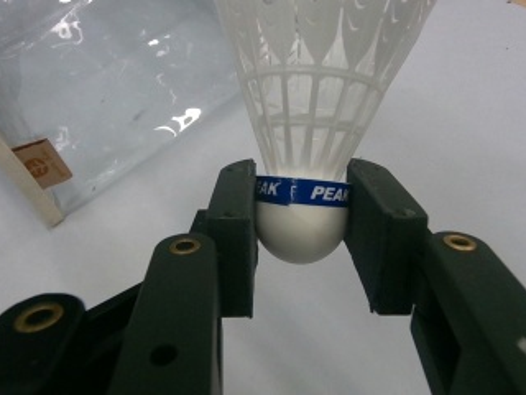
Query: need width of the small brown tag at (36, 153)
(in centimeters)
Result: 1.8 cm.
